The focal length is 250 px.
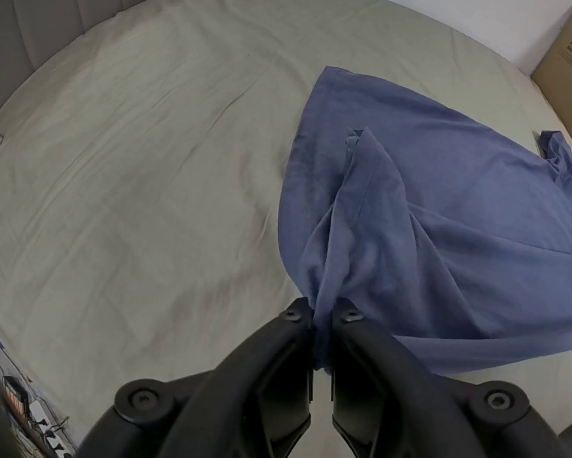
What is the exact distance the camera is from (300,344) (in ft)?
0.272

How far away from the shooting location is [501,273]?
176 millimetres

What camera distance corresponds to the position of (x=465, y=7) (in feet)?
1.544

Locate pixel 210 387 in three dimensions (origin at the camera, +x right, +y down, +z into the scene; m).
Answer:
(-0.021, 0.043, 0.057)

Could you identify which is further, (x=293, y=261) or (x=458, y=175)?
(x=458, y=175)

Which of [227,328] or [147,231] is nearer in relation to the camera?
[227,328]

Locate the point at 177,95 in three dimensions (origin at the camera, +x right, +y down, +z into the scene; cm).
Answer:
(-13.0, -14.5, 23.7)

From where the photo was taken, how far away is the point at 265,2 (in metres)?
0.393

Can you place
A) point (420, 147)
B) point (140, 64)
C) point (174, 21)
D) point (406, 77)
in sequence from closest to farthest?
point (420, 147)
point (140, 64)
point (406, 77)
point (174, 21)

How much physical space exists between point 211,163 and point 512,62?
1.252 metres

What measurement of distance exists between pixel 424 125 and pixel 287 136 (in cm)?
16.7

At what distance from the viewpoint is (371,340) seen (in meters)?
0.074

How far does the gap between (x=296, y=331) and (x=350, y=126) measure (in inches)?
8.24

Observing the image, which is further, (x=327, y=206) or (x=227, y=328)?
(x=327, y=206)

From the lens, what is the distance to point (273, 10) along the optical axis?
1.222 ft

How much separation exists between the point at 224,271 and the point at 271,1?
59.6cm

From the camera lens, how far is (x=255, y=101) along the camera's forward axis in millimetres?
239

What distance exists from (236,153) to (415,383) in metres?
0.206

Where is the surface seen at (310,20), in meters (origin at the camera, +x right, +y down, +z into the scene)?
(0.033, -0.401, 0.358)

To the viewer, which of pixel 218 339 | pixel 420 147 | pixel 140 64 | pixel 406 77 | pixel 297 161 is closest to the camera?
pixel 218 339

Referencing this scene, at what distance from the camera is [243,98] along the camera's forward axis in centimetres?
24.0

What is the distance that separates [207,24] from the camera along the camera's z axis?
323 mm

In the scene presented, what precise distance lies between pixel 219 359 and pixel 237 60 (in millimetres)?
331
